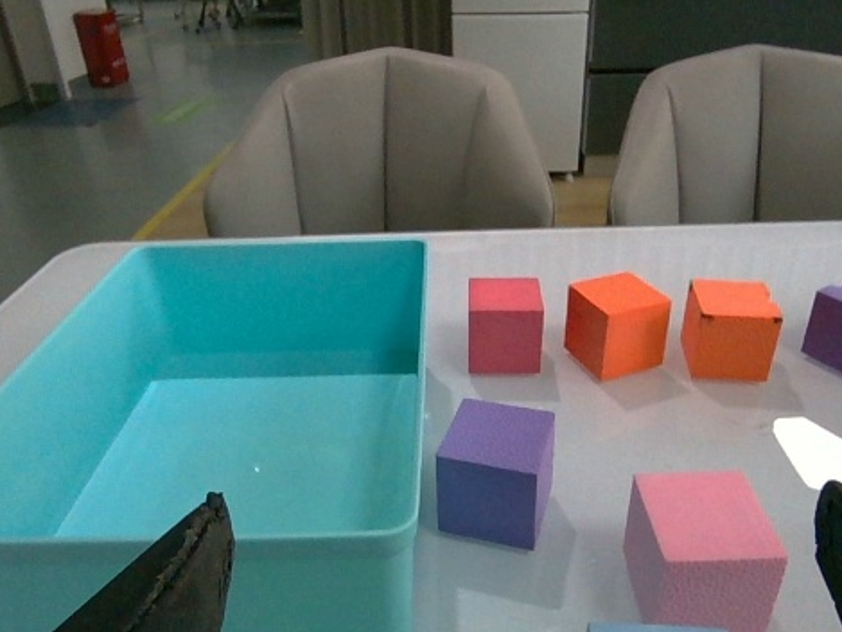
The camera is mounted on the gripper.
> To reach the pink cube at (x=704, y=553), how far do I go left or right, up or down, forward or back? Report lengths in millimeters.
You'd move 116 mm to the right, 184 mm down and 161 mm forward.
> how far the purple cube at (x=494, y=455) from gripper fingers
Report lengths in millimeters.
That's about 302 mm.
